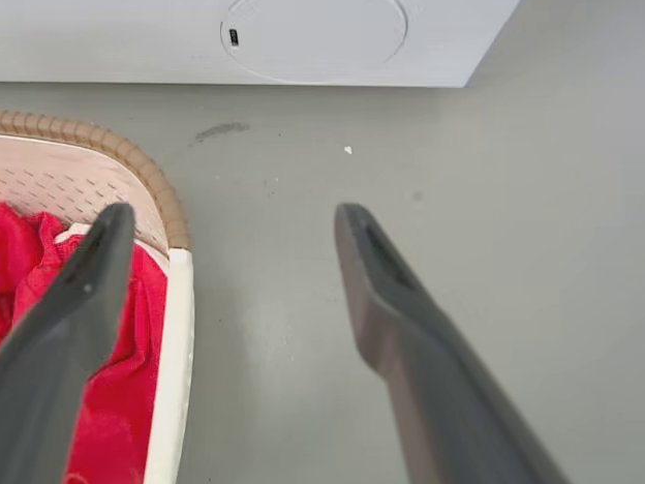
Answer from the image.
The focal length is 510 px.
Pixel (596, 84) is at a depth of 16.0 inches.
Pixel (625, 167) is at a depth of 15.4 inches.
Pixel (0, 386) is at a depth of 2.7 inches.
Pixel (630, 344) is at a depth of 14.2 inches.
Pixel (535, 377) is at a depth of 13.9 inches.
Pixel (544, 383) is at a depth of 13.8 inches.
